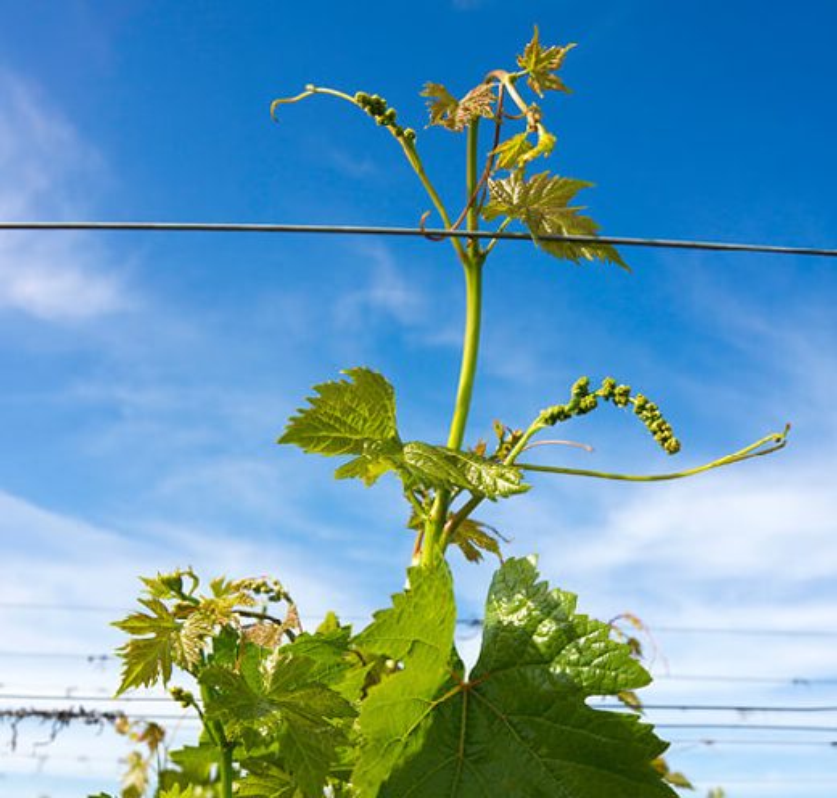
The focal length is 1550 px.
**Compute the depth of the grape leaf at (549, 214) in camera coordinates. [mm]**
~564 mm

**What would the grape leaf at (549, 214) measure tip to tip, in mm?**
~58 mm

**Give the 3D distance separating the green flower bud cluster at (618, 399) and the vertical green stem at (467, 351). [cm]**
~5.5 cm

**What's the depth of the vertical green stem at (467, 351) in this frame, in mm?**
~536 mm

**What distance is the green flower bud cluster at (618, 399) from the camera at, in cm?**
~52.5 cm

